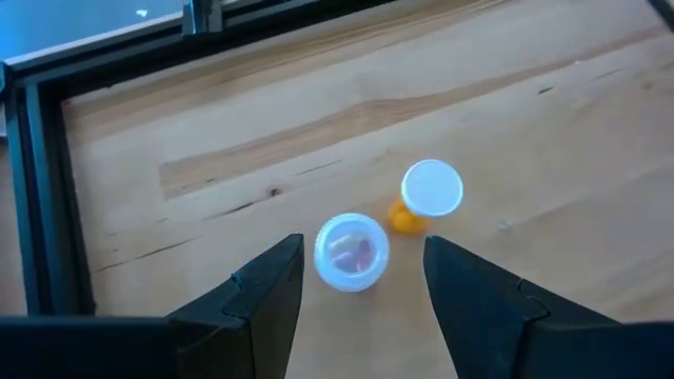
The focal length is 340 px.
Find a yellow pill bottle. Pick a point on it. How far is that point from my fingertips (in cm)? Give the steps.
Where the fingertips would meet: pixel (370, 252), depth ≈ 11.0 cm
Yellow pill bottle: pixel (432, 184), depth ≈ 14.8 cm
Ahead = object depth - fingertip depth = 14.8 - 11.0 = 3.8 cm
Right of the fingertips ≈ 3.0 cm
Down from the fingertips ≈ -2.2 cm
Total distance = √(ahead² + right² + down²) = √(3.8² + 3.0² + (-2.2)²) = 5.3 cm
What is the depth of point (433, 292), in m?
0.098
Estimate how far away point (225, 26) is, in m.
0.228
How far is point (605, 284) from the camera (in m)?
0.196
